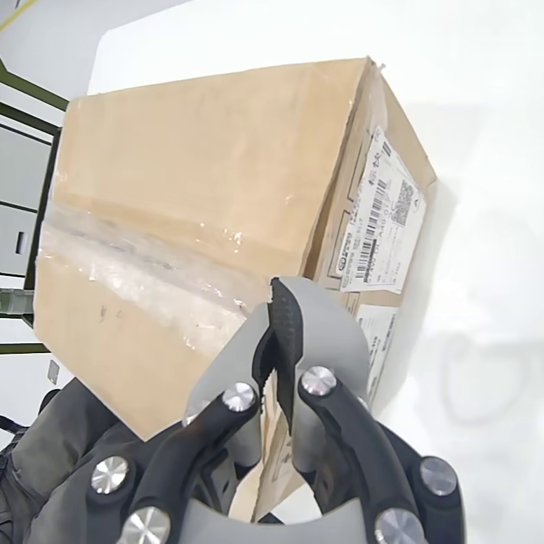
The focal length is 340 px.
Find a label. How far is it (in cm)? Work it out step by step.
Location: (383, 227)
Opposite edges: (364, 291), (403, 162)
Apparent size = sqrt((403 - 364)^2 + (291 - 162)^2) = 135 px
True size: about 8.2 cm
Distance = focal length * true size / apparent size = 340 * 8.2 / 135 = 20.7 cm
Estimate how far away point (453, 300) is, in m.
0.27
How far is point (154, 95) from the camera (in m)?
0.22
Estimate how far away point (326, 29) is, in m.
0.34
